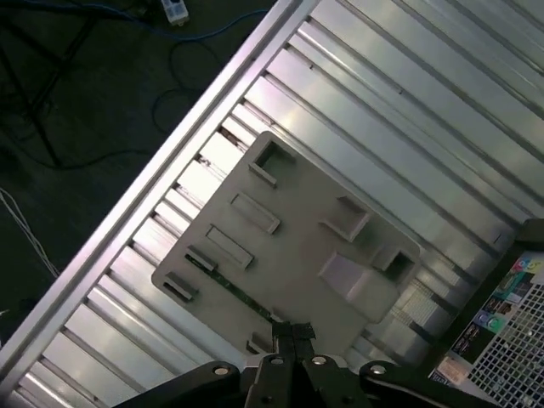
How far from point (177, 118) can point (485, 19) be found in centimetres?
100.4

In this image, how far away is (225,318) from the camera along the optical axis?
358 millimetres

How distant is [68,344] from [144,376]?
90 mm

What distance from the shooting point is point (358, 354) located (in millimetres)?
368

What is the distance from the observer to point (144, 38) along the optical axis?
1.188 metres

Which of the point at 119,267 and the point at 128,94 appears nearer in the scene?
the point at 119,267

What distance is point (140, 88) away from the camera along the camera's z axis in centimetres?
118.6

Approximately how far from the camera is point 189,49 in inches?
47.05

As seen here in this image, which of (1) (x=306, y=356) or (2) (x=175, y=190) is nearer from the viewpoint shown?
(1) (x=306, y=356)

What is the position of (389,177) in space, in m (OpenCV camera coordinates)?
(0.130, -0.034, 0.371)

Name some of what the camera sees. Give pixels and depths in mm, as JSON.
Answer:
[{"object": "grey holder plate", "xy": [297, 246], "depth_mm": 361}]

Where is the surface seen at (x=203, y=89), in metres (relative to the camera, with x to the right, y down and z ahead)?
(-0.243, -0.422, 1.193)

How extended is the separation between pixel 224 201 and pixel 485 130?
11.86 inches

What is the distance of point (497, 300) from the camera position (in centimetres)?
33.9

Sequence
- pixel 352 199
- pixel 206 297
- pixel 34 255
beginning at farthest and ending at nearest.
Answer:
pixel 34 255, pixel 206 297, pixel 352 199

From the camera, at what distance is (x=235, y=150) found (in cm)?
36.9

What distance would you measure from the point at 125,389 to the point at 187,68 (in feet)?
3.586

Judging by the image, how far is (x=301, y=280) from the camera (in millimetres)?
361
